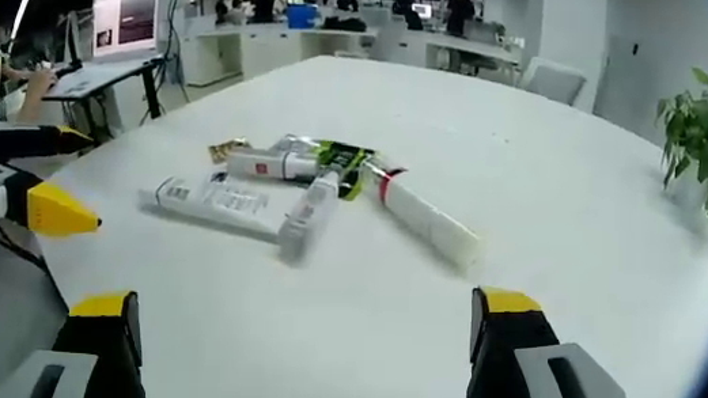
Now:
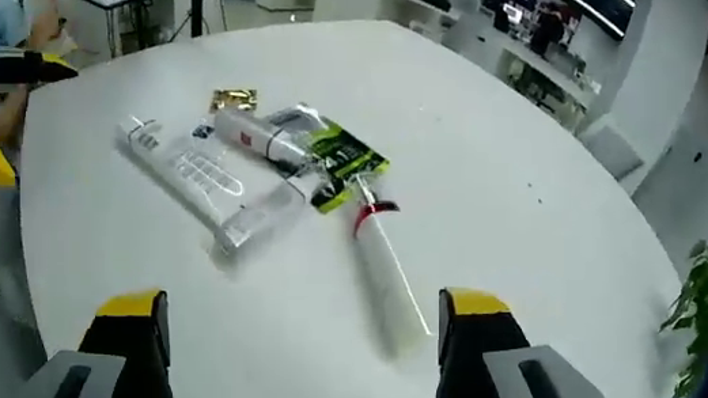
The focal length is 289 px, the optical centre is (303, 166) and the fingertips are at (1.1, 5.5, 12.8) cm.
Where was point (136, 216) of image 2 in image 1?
[194, 256]
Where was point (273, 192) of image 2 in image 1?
[308, 193]
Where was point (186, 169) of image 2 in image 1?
[226, 200]
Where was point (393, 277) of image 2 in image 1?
[430, 215]
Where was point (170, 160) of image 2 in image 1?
[207, 200]
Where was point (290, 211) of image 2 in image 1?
[327, 203]
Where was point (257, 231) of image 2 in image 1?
[312, 223]
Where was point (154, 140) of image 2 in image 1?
[183, 189]
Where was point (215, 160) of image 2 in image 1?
[244, 191]
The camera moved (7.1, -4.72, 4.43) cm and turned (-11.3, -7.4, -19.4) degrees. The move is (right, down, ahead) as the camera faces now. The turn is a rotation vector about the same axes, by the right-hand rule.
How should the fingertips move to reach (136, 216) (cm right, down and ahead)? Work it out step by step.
Match in image 1: (194, 256)
Lens distortion: too large to triangulate
Depth by eye ≈ 23.7 cm
Right of the camera ≈ -15.8 cm
Down from the camera ≈ 4.7 cm
Offset = (right, down, depth) - fingertips = (-15.8, 4.7, 23.7) - (1.1, 5.5, 12.8) = (-16.9, -0.8, 10.9) cm
Would the fingertips close on that exact spot? no
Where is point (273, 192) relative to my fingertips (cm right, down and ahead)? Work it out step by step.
Match in image 1: (308, 193)
Lens distortion: small
With the camera's turn undone = (308, 193) rotated by (11.3, 7.4, 19.4) degrees = (345, 143)
Shift in x = 345 - 273 = 72 px
Pixels from centre = 345 - 303 = 42 px
Depth = (focal length * move right - pixels from centre * move ahead) / shift = (289 * 7.1 - 42 * 4.43) / 72 = (2051.9 - 186.06) / 72 = 1865.84 / 72 = 25.9 cm
Right of the camera = (x - centre x) * depth / focal length = (273 - 303) * 25.9 / 289 = -2.7 cm
Down from the camera = (y - centre y) * depth / focal length = (192 - 166) * 25.9 / 289 = 2.3 cm
Offset = (right, down, depth) - fingertips = (-2.7, 2.3, 25.9) - (1.1, 5.5, 12.8) = (-3.8, -3.2, 13.1) cm
Would the fingertips close on that exact spot? no
